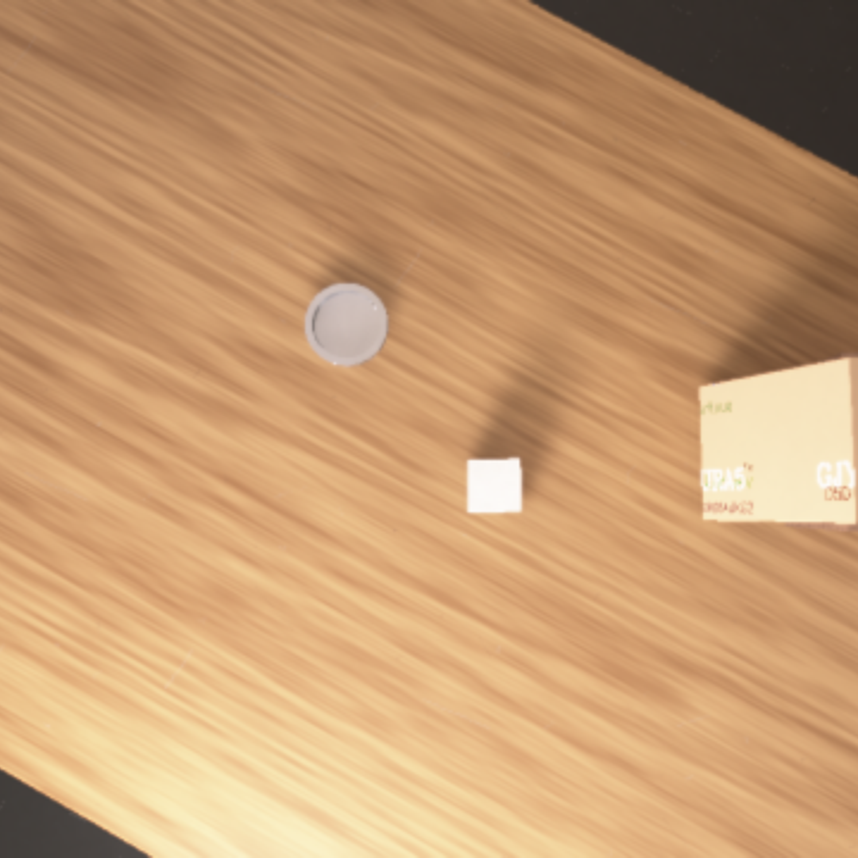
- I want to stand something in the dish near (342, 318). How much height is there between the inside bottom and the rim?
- Roughly 7 millimeters.
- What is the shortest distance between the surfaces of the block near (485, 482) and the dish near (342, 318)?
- Roughly 90 millimeters.
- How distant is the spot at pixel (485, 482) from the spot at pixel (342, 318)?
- Roughly 142 millimeters.
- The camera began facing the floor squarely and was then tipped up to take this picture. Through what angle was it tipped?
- Roughly 6 deg.
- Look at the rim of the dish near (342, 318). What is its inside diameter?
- Roughly 43 millimeters.
